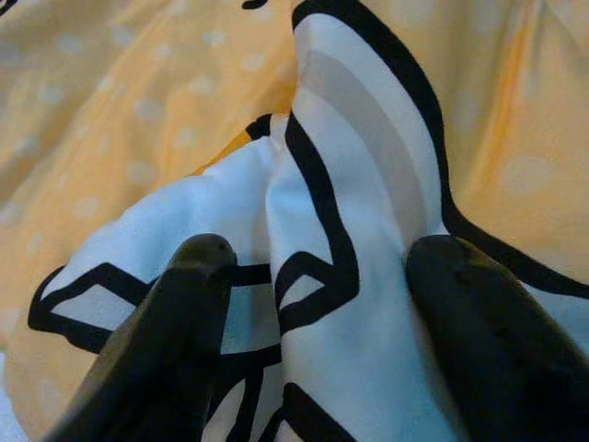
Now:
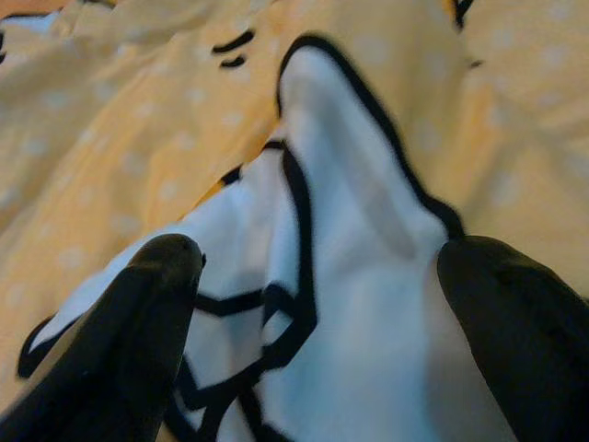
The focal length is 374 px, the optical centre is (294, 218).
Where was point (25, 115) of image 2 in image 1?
[40, 60]
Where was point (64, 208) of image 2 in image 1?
[81, 157]
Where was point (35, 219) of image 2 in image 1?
[53, 169]
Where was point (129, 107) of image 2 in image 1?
[146, 51]
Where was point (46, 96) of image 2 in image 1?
[61, 40]
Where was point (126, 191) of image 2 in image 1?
[142, 139]
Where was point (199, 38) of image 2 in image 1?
out of view
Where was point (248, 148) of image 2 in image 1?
[272, 94]
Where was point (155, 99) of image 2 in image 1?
[173, 43]
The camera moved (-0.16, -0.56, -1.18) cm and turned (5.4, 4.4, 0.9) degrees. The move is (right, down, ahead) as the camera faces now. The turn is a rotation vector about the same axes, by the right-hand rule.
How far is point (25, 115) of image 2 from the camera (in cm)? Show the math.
Match in image 1: (40, 60)
Lens distortion: small
Corrected for the turn = (40, 60) rotated by (-5.4, -4.4, -0.9) degrees = (3, 97)
Shift in x = 3 - 25 = -22 px
Pixels from centre = 3 - 294 = -291 px
Depth = (focal length · move right - pixels from centre · move ahead) / shift = (374 · (-0.16) - (-291) · (-1.18)) / (-22) = (-59.84 - 343.38) / (-22) = -403.22 / (-22) = 18.3 cm
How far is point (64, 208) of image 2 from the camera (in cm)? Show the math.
Match in image 1: (81, 157)
Lens distortion: small
Corrected for the turn = (81, 157) rotated by (-5.4, -4.4, -0.9) degrees = (43, 194)
Shift in x = 43 - 64 = -21 px
Pixels from centre = 43 - 294 = -251 px
Depth = (focal length · move right - pixels from centre · move ahead) / shift = (374 · (-0.16) - (-251) · (-1.18)) / (-21) = (-59.84 - 296.18) / (-21) = -356.02 / (-21) = 17.0 cm
